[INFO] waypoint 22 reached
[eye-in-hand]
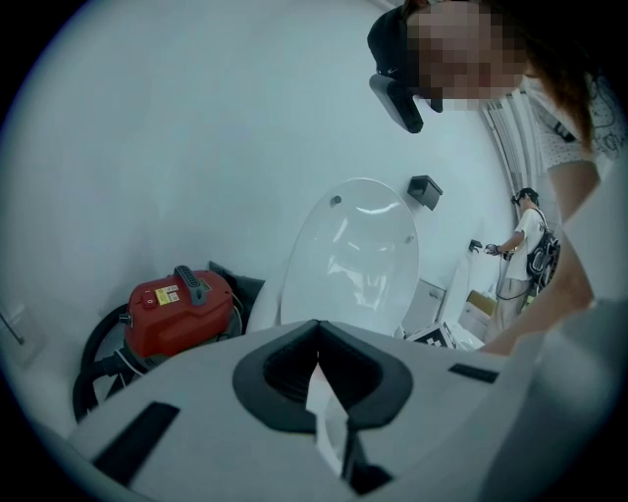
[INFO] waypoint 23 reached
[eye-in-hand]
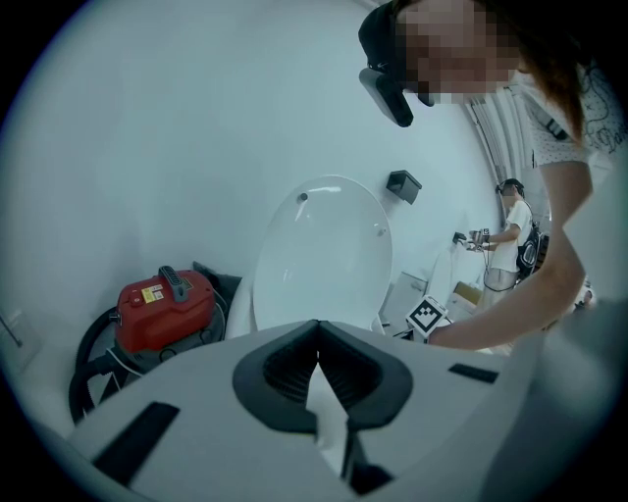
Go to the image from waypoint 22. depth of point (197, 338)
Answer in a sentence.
It's roughly 0.250 m from the lens.
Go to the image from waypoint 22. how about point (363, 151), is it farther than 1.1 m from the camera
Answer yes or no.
no
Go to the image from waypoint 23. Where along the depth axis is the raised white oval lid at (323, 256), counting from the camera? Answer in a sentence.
It's 0.339 m away.
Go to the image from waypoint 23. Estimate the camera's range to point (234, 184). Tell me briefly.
Approximately 0.513 m.
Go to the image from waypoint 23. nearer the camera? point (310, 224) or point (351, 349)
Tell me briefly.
point (351, 349)
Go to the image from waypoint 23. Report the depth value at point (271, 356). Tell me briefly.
Close to 0.059 m.
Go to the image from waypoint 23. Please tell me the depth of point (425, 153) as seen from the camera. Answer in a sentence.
The camera is 0.770 m from point (425, 153).
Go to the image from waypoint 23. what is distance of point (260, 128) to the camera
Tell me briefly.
Around 0.476 m.
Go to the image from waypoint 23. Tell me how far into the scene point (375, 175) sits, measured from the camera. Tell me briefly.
0.696 m, roughly.
